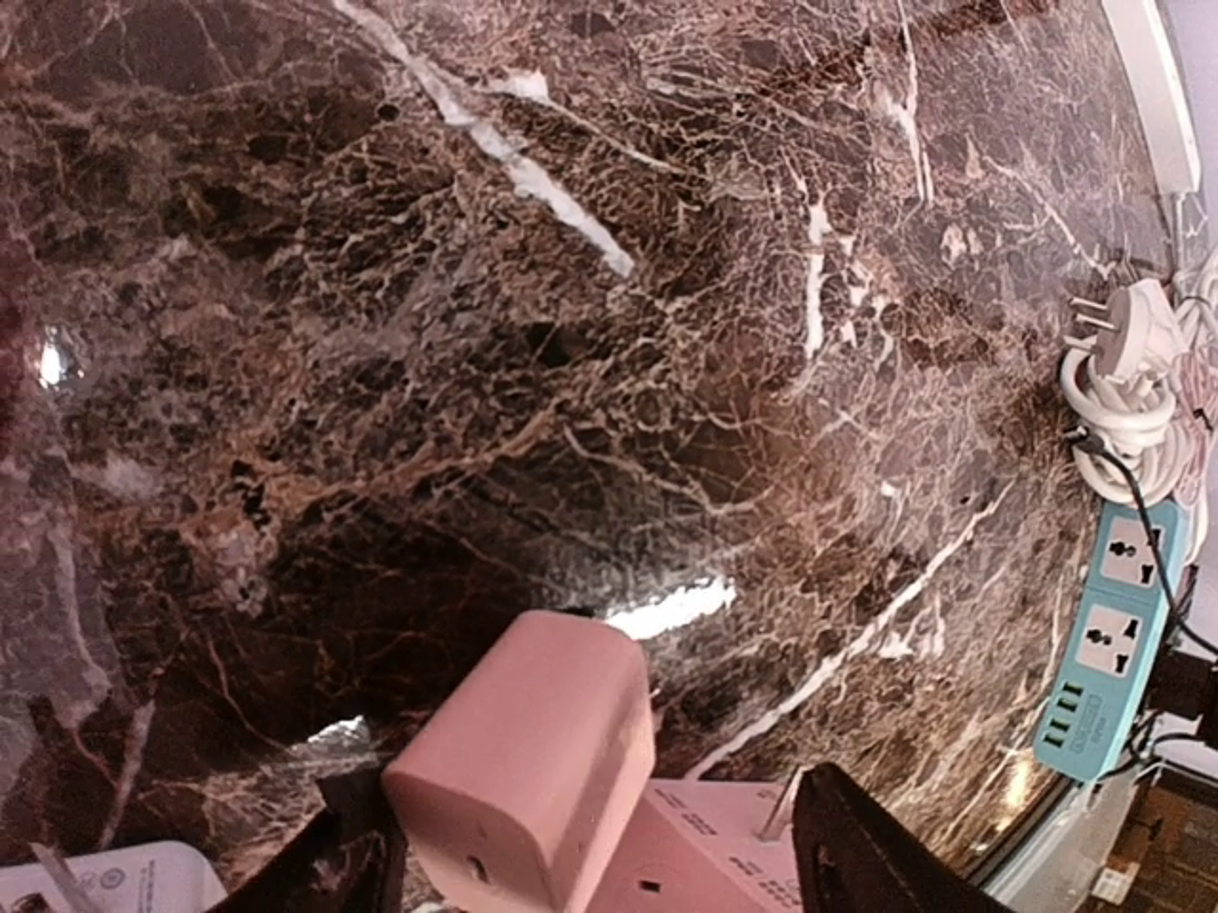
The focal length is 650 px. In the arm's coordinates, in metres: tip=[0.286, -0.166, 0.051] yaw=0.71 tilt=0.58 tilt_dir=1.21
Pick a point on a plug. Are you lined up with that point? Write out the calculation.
Plug: pixel (1139, 341)
Where the gripper would land: (608, 805)
Error right in the picture: about 0.189 m
Error up in the picture: about 0.077 m
Picture right, in the arm's axes = (cos(yaw), sin(yaw)) = (cos(0.71), sin(0.71)) = (0.758, 0.652)
Picture up, in the arm's axes = (-sin(yaw), cos(yaw)) = (-0.652, 0.758)
Move = error right * picture right + error up * picture up = 0.189 * (0.758, 0.652) + 0.077 * (-0.652, 0.758) = (0.093, 0.182) m
New position = tip + move = (0.286, -0.166) + (0.093, 0.182) = (0.379, 0.016) m
Distance to move = sqrt(0.093^2 + 0.182^2) = 0.204 m
Lined up (within 0.02 m)? 0.204 >= 0.02, so no
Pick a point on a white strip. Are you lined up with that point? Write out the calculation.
White strip: pixel (530, 179)
Where the gripper would land: (608, 805)
Error right in the picture: about 0.007 m (as if seen from straight overhead; perspective puts the point's pixel left of the landing spot)
Error up in the picture: about 0.101 m
Picture right, in the arm's axes = (cos(yaw), sin(yaw)) = (cos(0.71), sin(0.71)) = (0.758, 0.652)
Picture up, in the arm's axes = (-sin(yaw), cos(yaw)) = (-0.652, 0.758)
Move = error right * picture right + error up * picture up = 0.007 * (0.758, 0.652) + 0.101 * (-0.652, 0.758) = (-0.061, 0.081) m
New position = tip + move = (0.286, -0.166) + (-0.061, 0.081) = (0.225, -0.085) m
Distance to move = sqrt((-0.061)^2 + 0.081^2) = 0.101 m
Lined up (within 0.02 m)? 0.101 >= 0.02, so no
